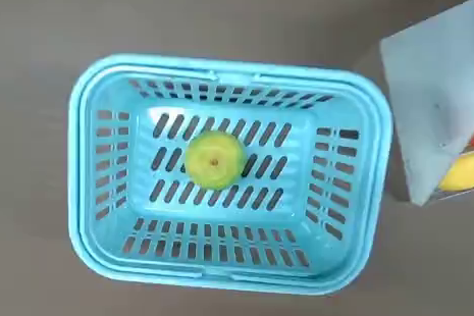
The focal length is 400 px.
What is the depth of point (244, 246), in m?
0.503
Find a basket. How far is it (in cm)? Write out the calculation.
Position in the image: (223, 278)
Edge pixels: (67, 162), (383, 188)
Apparent size = sqrt((383 - 67)^2 + (188 - 162)^2) = 317 px
Actual size: about 32.2 cm
Distance from the camera = focal length * actual size / apparent size = 400 * 32.2 / 317 = 40.6 cm
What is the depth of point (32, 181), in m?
0.590
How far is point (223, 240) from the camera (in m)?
0.518
